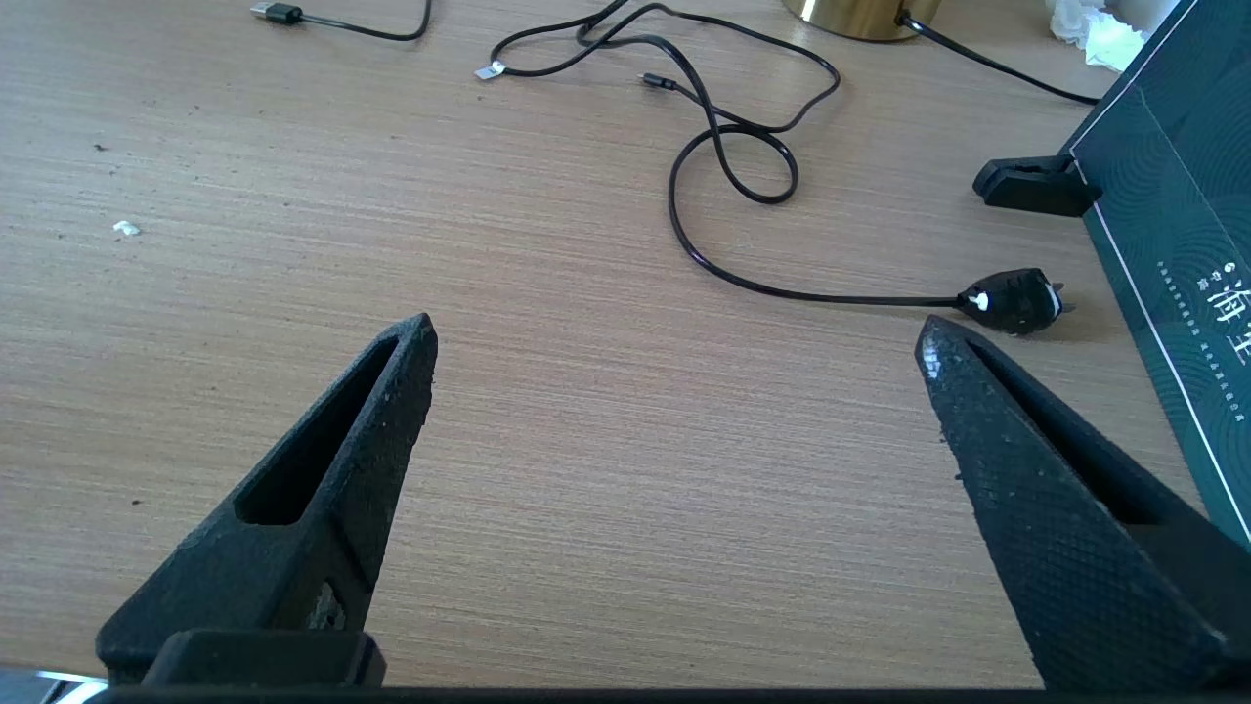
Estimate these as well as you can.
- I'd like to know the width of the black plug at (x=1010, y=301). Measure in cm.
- 3 cm
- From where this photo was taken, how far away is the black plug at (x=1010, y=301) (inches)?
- 11 in
